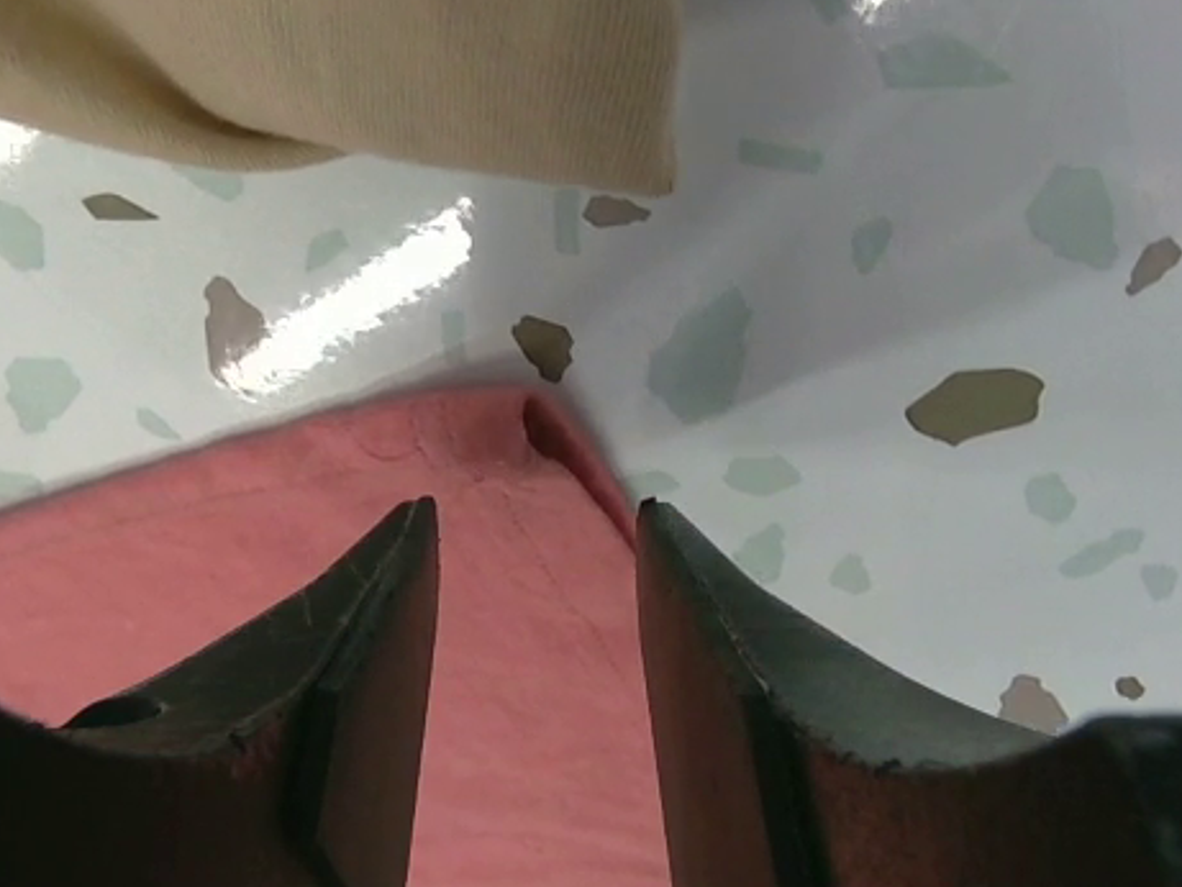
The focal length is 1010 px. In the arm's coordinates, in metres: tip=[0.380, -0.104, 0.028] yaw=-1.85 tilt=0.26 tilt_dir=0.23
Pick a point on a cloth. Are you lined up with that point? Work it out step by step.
Cloth: at (47, 606)
Going straight down, the gripper lands at: (549, 447)
Offset right in the picture ~ -0.107 m
Offset up in the picture ~ -0.058 m
Picture right, in the arm's axes = (cos(yaw), sin(yaw)) = (cos(-1.85), sin(-1.85)) = (-0.276, -0.961)
Picture up, in the arm's axes = (-sin(yaw), cos(yaw)) = (0.961, -0.276)
Move = offset right * picture right + offset up * picture up = -0.107 * (-0.276, -0.961) + (-0.058) * (0.961, -0.276) = (-0.026, 0.119) m
Target = tip + move = (0.380, -0.104) + (-0.026, 0.119) = (0.354, 0.015) m
Distance to move = sqrt((-0.026)**2 + 0.119**2) = 0.122 m
Lined up (within 0.02 m)? 0.122 >= 0.02, so no
